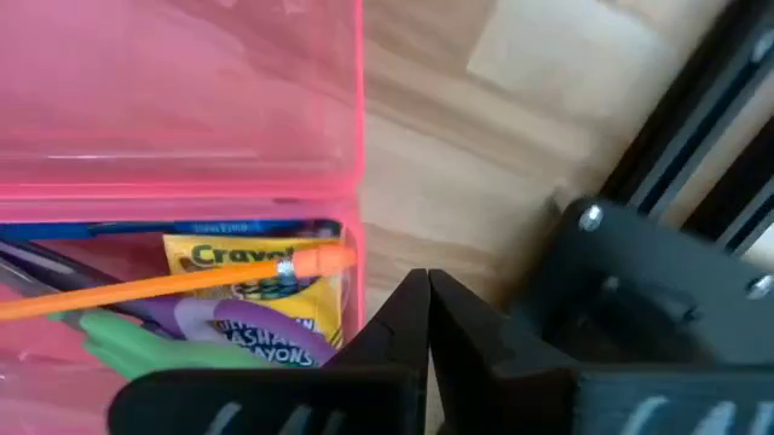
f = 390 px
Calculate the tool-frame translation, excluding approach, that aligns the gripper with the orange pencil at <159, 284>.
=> It's 10.5cm to the left and 2.3cm down.
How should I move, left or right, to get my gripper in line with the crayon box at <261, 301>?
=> That's left.
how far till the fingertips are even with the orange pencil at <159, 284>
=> I'd say 4.0cm.
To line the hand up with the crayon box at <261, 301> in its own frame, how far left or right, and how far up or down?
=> Move the gripper 6.7cm to the left and 3.5cm down.
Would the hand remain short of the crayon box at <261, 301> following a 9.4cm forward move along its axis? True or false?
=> False.
